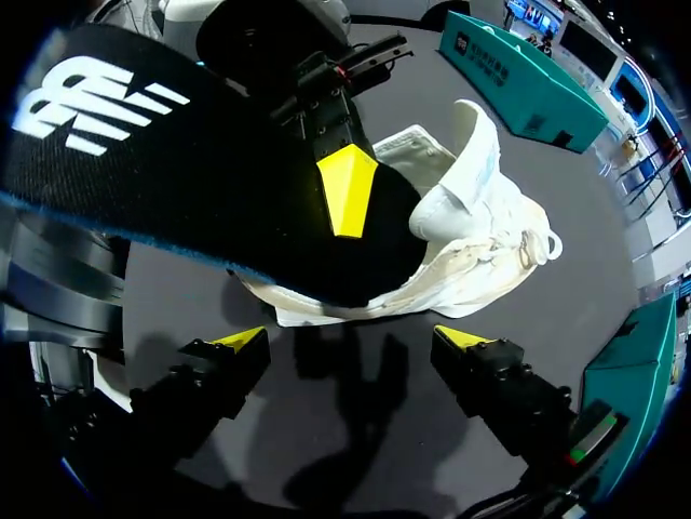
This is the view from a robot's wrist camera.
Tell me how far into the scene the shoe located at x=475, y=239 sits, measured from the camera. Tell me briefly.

That's 10.2cm.

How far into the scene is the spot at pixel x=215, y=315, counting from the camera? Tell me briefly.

That's 18.8cm.

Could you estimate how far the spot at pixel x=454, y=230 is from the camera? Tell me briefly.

Estimated at 9.5cm.

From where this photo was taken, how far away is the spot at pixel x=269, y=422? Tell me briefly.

The spot at pixel x=269, y=422 sits about 15.5cm away.

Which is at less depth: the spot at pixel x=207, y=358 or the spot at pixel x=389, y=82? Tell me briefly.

Pretty sure it's the spot at pixel x=207, y=358.

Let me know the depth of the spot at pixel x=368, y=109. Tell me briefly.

28.8cm, roughly.

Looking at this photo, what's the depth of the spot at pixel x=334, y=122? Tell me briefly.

About 9.9cm.

